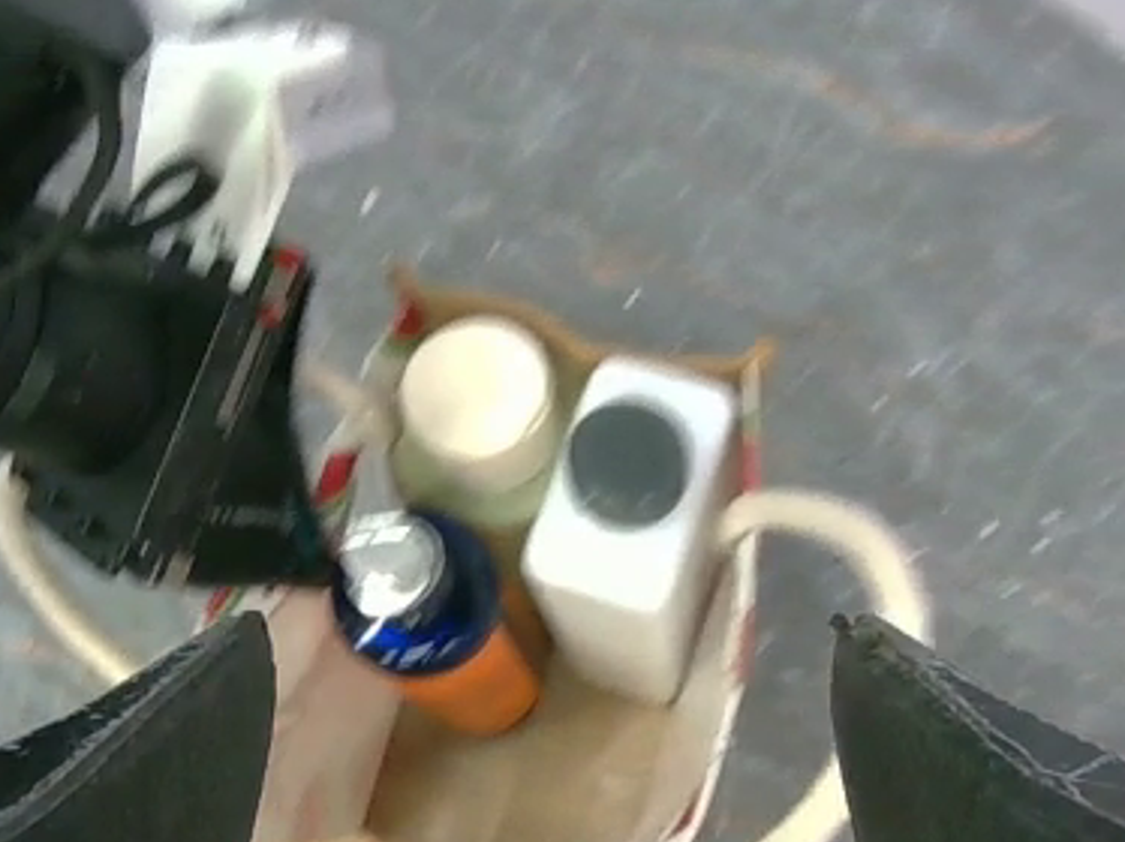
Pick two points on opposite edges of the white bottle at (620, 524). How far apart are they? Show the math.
Physical span ≈ 5.5 cm
Edge pixels: (545, 502), (718, 553)
Span in the image = √((718 − 545)² + (553 − 502)²) = 180 px
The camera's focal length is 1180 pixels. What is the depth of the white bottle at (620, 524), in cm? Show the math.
Distance = focal length × physical span ÷ span in the image = 1180 × 5.5 ÷ 180 = 36.1 cm
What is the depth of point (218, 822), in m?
0.12
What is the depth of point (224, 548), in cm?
34.7
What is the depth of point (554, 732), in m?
0.48
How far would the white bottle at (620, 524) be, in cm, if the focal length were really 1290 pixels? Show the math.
Distance = focal length × physical span ÷ span in the image = 1290 × 5.5 ÷ 180 = 39.4 cm
